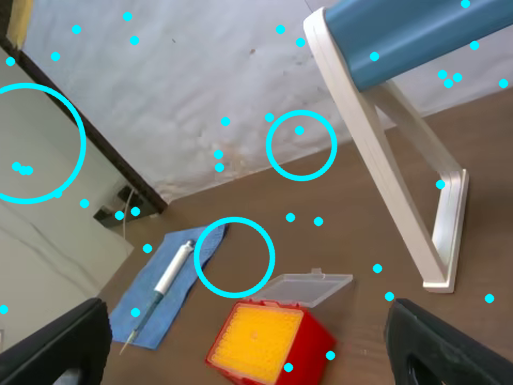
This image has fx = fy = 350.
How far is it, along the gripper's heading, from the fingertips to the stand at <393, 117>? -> 29.0 cm
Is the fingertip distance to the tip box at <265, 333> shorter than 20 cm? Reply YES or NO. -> NO
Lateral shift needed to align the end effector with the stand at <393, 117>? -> 14.7 cm to the right
